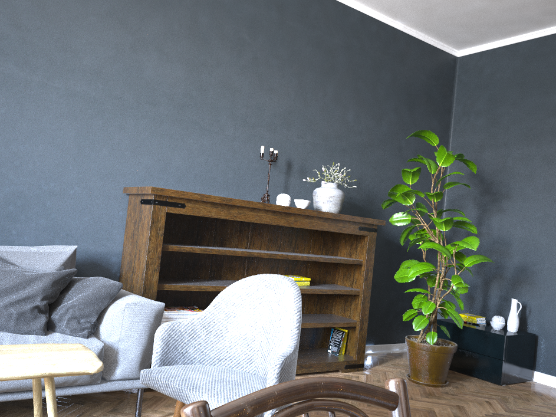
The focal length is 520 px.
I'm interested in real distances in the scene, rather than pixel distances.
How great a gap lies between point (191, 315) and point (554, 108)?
347 centimetres

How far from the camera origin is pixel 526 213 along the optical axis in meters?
4.52

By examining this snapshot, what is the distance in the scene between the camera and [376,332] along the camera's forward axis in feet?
15.4

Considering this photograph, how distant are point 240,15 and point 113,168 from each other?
1473mm

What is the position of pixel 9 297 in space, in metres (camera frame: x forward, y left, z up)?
(2.35, 1.20, -0.40)

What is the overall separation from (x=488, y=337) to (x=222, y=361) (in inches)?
107

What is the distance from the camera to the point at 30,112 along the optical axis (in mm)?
2999

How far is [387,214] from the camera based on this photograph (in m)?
4.74

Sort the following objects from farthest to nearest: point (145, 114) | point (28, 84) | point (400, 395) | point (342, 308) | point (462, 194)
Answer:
point (462, 194) → point (342, 308) → point (145, 114) → point (28, 84) → point (400, 395)

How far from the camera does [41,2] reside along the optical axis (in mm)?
3019

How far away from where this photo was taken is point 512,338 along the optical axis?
13.3ft

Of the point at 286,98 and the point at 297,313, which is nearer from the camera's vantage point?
the point at 297,313

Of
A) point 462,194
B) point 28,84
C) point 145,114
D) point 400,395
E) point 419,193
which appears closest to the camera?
point 400,395

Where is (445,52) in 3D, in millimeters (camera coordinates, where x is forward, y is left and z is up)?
(5166, -1657, 1545)

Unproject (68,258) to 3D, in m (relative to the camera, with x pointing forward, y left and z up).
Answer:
(2.82, 1.13, -0.27)

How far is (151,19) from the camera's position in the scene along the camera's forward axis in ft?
11.2

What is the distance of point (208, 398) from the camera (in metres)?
1.78

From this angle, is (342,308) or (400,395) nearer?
(400,395)

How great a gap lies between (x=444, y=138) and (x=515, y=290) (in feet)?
5.27

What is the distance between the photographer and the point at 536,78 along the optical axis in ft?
15.0

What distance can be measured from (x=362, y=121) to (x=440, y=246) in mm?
1346

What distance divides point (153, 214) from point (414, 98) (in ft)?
9.74

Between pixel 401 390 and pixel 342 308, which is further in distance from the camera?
pixel 342 308
